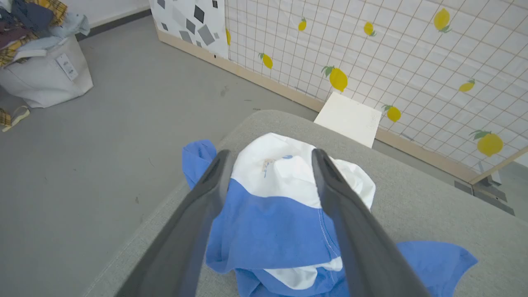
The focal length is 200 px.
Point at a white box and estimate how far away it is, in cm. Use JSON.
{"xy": [348, 117], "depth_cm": 77.5}
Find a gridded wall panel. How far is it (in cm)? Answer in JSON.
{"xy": [412, 50], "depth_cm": 62.9}
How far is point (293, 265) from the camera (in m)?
0.19
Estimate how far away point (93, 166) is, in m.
0.71
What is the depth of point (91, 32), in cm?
122.0
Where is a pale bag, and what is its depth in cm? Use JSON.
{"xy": [45, 78], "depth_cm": 77.1}
